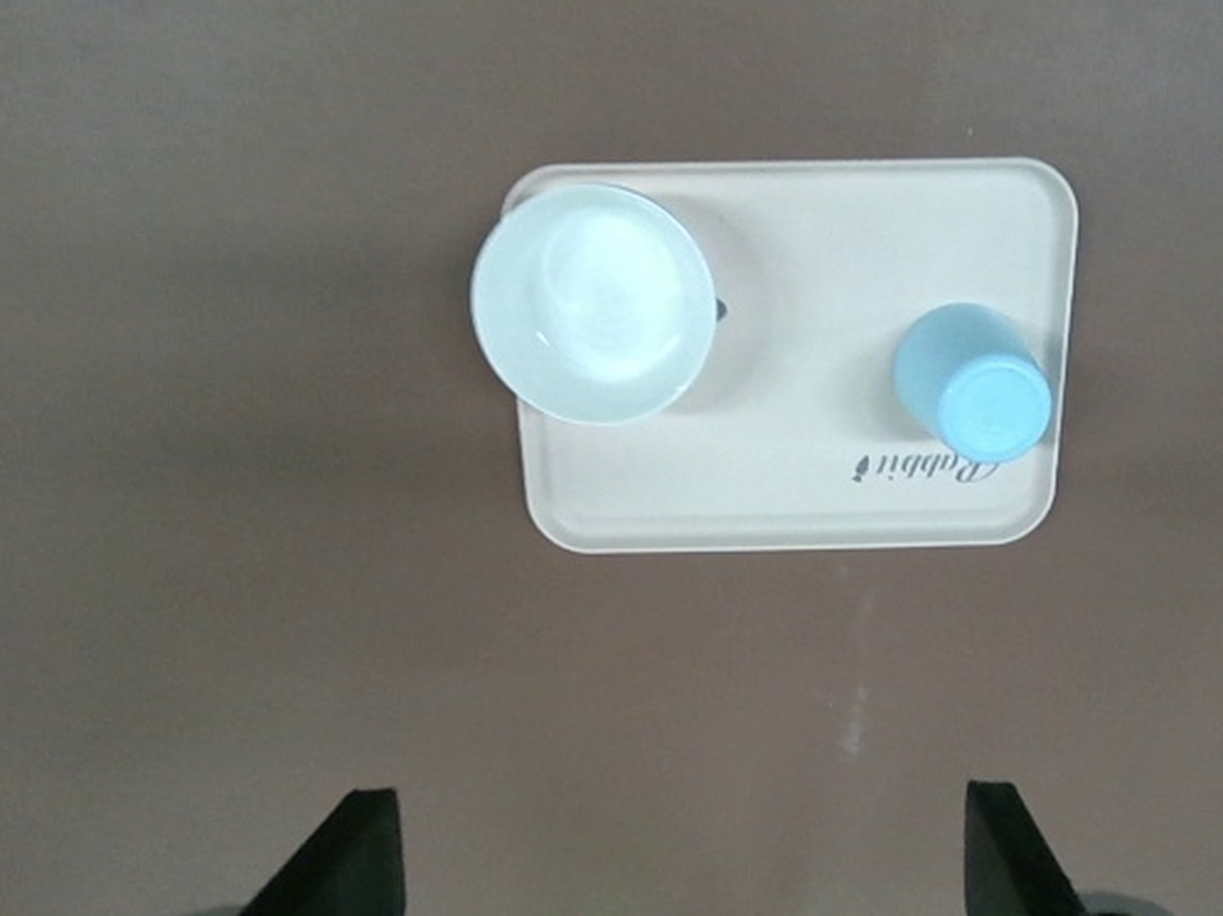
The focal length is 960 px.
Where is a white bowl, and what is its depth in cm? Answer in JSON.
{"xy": [596, 306], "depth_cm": 50.5}
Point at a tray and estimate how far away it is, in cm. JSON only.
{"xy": [793, 449], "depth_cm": 55.0}
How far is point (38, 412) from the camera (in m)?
0.535
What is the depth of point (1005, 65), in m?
0.487
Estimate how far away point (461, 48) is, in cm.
48.0
